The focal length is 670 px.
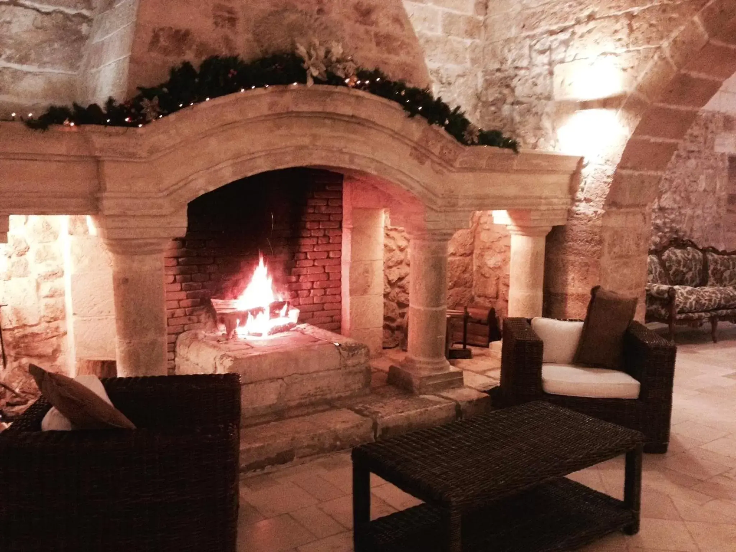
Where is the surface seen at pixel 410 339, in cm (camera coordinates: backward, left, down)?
(-471, -30, 45)

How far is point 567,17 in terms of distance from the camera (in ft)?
17.0

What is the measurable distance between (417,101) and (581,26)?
6.15 ft

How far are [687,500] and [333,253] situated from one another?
3079 millimetres

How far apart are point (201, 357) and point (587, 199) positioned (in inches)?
123

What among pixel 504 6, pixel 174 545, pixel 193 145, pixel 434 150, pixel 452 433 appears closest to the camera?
pixel 174 545

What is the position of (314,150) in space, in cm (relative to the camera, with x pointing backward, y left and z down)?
(-390, 31, -74)

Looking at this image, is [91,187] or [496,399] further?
[496,399]

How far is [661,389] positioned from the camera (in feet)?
12.8

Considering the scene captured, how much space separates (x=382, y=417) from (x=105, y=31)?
2826mm

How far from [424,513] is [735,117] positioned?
24.1 ft

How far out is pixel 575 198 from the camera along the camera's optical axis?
5.29 meters

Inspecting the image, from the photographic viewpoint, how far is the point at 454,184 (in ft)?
14.9

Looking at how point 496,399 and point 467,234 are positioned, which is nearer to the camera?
point 496,399

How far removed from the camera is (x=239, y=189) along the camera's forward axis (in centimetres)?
473

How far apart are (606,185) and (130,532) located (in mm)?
4152

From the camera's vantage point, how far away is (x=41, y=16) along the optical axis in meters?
4.04

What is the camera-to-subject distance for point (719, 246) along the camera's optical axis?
8508 millimetres

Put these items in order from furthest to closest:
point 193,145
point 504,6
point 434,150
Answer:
point 504,6 > point 434,150 > point 193,145

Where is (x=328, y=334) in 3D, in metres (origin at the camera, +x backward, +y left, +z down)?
(-4.56, 0.27, 0.40)

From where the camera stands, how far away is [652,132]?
504 cm

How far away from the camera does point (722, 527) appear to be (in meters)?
3.13
